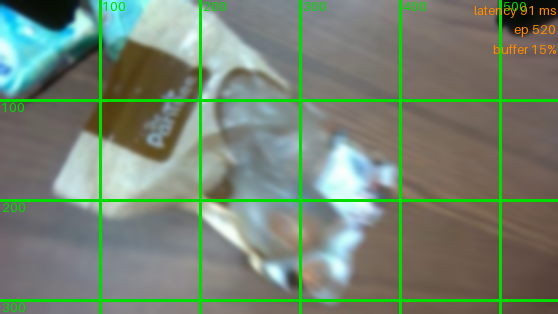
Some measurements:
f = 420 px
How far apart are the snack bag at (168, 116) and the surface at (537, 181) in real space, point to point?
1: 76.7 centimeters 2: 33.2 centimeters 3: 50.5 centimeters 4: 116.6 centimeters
2

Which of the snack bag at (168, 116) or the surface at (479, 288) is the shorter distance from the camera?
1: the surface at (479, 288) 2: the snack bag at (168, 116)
2

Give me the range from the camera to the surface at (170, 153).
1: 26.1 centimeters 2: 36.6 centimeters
1

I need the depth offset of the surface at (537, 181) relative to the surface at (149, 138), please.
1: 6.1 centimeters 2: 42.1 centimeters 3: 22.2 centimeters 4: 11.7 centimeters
4

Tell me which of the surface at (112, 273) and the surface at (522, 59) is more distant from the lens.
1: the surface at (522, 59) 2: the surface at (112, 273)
1

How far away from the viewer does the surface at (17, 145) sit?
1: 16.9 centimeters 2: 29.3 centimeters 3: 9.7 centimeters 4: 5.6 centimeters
2

